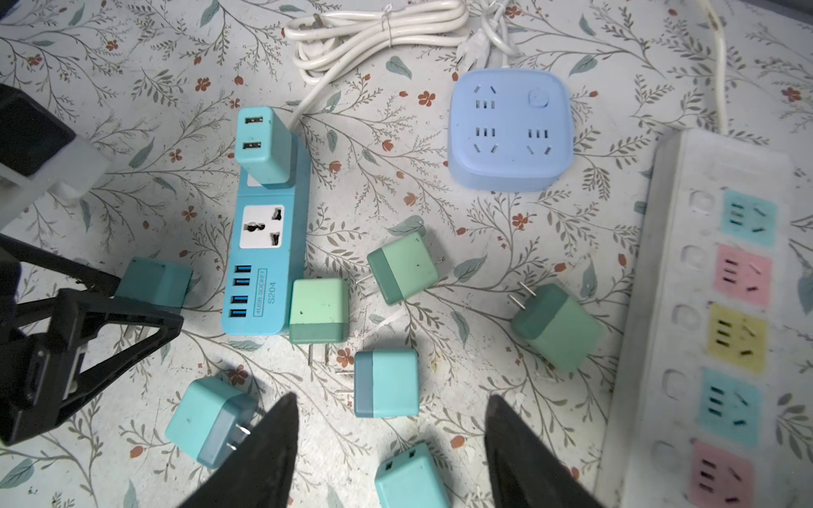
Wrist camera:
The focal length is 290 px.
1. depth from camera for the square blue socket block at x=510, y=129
235 millimeters
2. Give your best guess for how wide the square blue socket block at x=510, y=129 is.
101 millimeters
